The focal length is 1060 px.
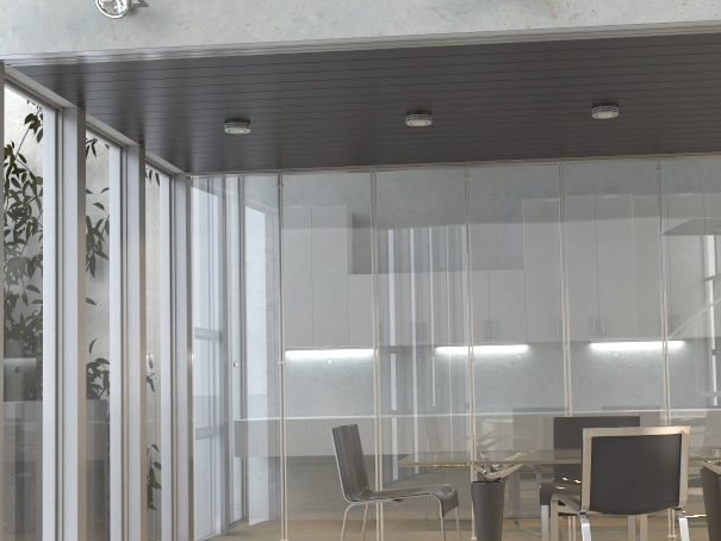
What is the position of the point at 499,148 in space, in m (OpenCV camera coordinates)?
(0.92, -0.81, 6.97)

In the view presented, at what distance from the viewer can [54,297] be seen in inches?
229

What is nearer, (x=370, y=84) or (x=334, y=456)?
(x=370, y=84)

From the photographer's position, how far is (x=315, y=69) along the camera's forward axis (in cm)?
525

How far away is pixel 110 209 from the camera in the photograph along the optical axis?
665 cm

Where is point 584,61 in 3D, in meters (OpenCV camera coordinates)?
(1.09, -1.02, 5.11)

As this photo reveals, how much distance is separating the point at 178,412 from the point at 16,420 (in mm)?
2280

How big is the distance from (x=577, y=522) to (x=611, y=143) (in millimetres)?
2575

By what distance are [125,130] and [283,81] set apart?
1.42 meters

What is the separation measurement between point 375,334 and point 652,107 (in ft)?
8.38

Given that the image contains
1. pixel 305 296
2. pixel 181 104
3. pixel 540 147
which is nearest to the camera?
pixel 181 104

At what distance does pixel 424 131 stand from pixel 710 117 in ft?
5.63

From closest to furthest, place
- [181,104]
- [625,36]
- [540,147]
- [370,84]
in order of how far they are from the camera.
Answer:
1. [625,36]
2. [370,84]
3. [181,104]
4. [540,147]

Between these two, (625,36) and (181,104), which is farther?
(181,104)

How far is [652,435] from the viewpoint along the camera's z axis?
16.2ft

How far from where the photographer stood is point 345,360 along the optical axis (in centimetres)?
745

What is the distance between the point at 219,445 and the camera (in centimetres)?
753

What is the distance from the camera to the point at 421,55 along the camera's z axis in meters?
5.03

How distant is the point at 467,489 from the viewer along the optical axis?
718 cm

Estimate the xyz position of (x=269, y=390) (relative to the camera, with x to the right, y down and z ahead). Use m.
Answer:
(-0.63, 0.84, 7.48)

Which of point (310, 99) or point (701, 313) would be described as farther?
point (701, 313)

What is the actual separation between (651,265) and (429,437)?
1.94 metres

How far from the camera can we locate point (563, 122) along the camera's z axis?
6.29 meters
